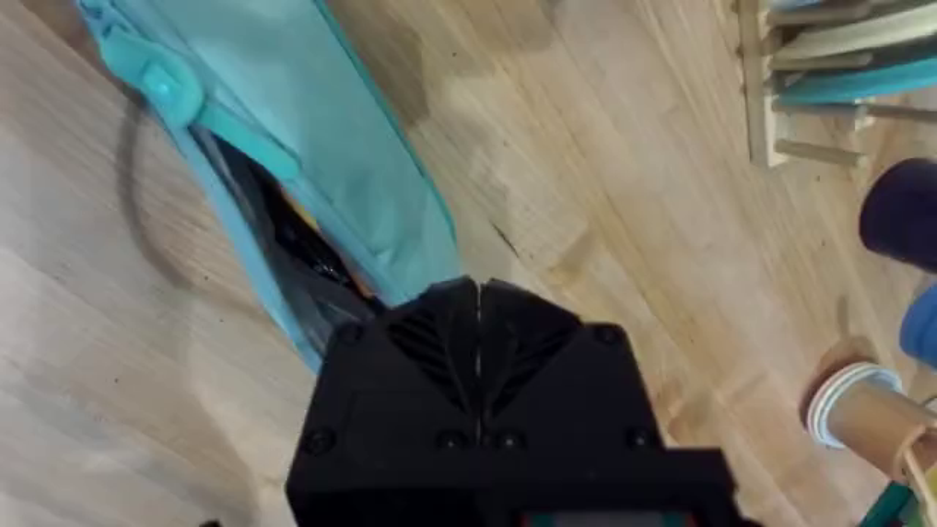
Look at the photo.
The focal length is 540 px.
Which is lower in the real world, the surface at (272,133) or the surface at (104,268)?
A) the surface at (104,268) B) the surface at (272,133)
A

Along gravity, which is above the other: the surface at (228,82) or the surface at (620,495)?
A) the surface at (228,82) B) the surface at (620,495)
B

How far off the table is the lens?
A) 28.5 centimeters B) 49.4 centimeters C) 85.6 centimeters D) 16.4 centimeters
A

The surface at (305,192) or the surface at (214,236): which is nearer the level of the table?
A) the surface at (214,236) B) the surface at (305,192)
A

